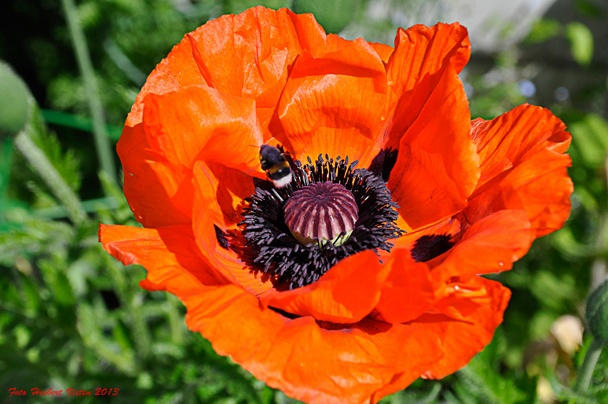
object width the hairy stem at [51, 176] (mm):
5
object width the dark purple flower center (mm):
46
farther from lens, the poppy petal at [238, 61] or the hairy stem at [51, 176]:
hairy stem
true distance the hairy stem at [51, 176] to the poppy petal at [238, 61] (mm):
86
